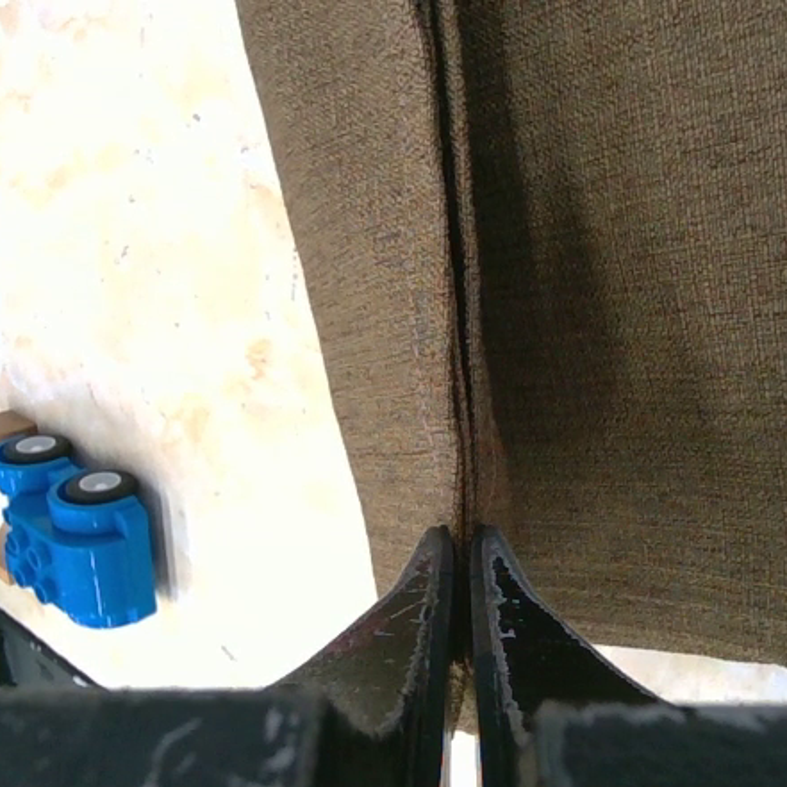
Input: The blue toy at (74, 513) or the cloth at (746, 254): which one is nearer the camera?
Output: Should be the cloth.
